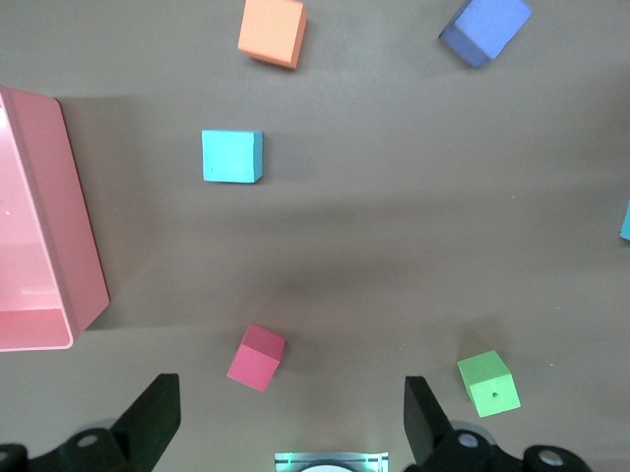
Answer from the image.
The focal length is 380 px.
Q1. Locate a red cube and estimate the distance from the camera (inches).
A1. (256,355), 21 in

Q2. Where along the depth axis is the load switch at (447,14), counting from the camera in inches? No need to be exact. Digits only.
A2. can't see any load switch

